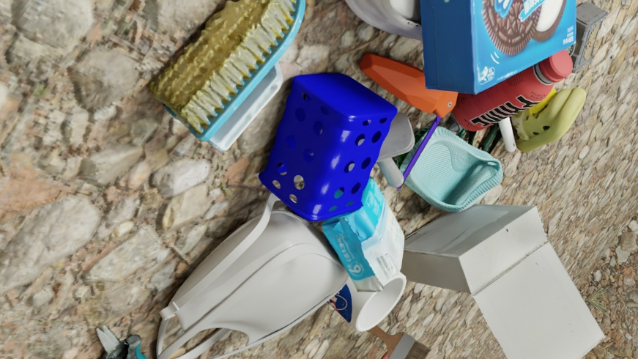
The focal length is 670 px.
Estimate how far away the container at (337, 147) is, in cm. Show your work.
Edges: (352, 77), (298, 216)
Physical size across the line of sight ≈ 14.3 cm
Size in pixels = √((352 - 298)² + (216 - 77)²) = 149 px
Depth = focal length × physical size / size in pixels = 670 × 14.3 / 149 = 64.3 cm
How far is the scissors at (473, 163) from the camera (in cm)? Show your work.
Edges: (462, 128), (462, 211)
Physical size across the line of sight ≈ 12.9 cm
Size in pixels = 211 - 128 = 83 px
Depth = focal length × physical size / size in pixels = 670 × 12.9 / 83 = 104.1 cm
